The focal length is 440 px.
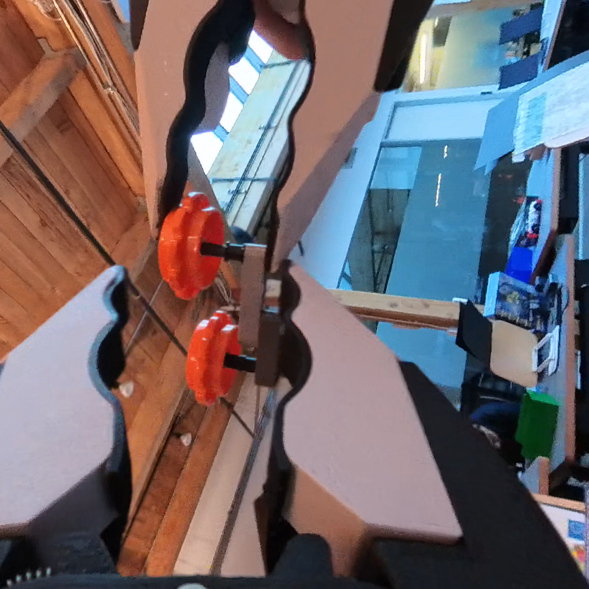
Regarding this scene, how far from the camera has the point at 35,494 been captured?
0.059 m

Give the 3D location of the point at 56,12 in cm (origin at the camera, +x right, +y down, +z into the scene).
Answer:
(-128.9, -151.1, 217.3)

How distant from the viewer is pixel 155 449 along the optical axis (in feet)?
11.414

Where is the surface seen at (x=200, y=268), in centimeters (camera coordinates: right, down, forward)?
(-3.6, -0.9, 15.5)

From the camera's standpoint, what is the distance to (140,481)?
3.331 m

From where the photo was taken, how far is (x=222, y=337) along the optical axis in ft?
0.547

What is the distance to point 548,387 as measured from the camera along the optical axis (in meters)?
2.442

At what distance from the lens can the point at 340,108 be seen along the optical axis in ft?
0.455

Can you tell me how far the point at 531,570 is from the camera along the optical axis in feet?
0.210

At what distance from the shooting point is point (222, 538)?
14.873 ft

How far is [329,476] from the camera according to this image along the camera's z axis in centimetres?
7.1
